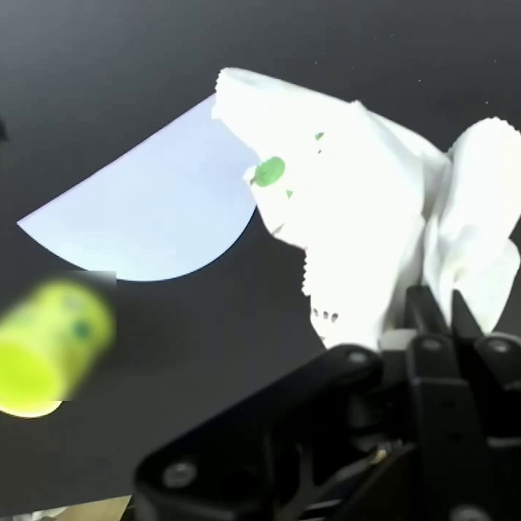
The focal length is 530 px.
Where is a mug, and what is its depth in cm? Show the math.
Location: (40, 346)
Endpoints: (3, 314), (82, 382)
Size in the image = √((82 - 3)² + (382 - 314)²) = 104 px
Physical size ≈ 9.1 cm
Depth = focal length × physical size / size in the image = 530 × 9.1 / 104 = 46.4 cm
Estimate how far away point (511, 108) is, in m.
0.422
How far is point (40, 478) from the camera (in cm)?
65.2
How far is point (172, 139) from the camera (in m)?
0.450
